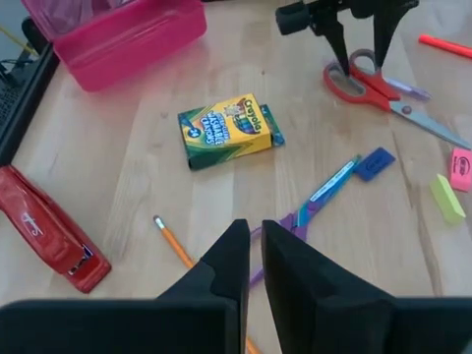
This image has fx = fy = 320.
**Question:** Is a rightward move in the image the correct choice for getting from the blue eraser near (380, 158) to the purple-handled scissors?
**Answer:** No

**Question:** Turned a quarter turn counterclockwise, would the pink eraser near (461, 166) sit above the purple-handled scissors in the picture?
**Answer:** Yes

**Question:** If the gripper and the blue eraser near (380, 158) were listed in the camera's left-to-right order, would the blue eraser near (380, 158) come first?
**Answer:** No

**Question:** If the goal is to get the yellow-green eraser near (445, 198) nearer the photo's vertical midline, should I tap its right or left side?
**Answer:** Right

